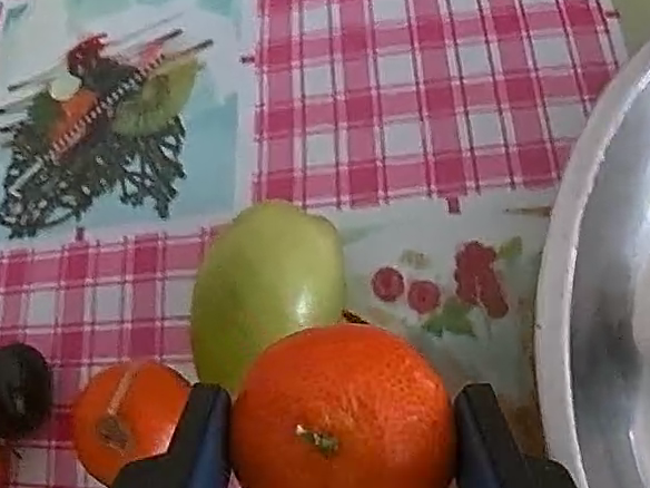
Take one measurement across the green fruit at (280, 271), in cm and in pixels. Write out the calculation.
Physical span ≈ 4.5 cm
Opposite edges: (191, 333), (337, 233)
Span in the image = sqrt((337 - 191)^2 + (333 - 233)^2) = 177 px
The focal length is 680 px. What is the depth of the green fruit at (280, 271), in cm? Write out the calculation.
Depth = focal length * physical span / span in the image = 680 * 4.5 / 177 = 17.3 cm
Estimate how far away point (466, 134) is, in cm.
20.8
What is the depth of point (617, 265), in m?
0.171
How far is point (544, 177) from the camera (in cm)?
19.7
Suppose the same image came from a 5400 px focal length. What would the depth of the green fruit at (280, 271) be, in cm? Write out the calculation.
Depth = focal length * physical span / span in the image = 5400 * 4.5 / 177 = 137.3 cm
